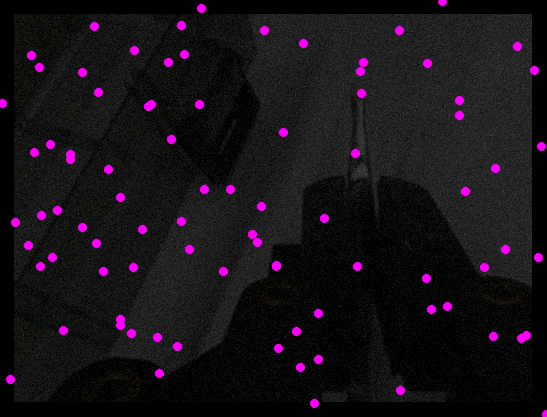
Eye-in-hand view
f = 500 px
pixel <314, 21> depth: 6.4 in
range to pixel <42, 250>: 3.7 in
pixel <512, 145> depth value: 5.1 in
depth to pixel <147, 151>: 4.5 in
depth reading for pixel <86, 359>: 4.6 in
